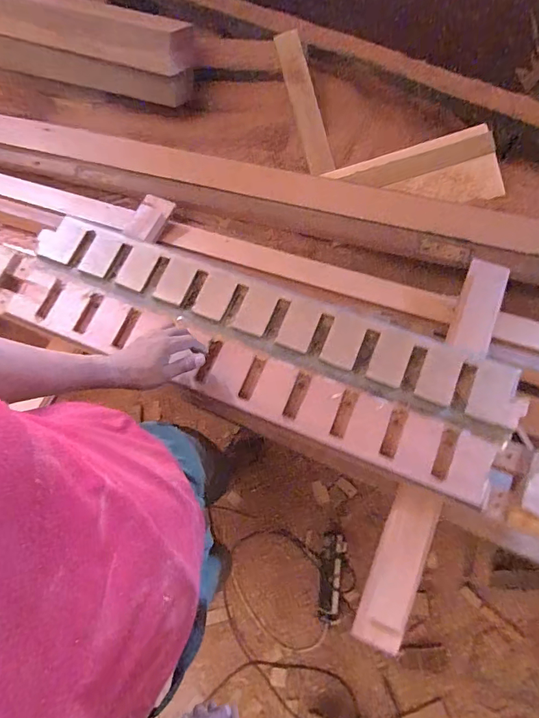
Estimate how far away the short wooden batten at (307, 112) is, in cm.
105.7
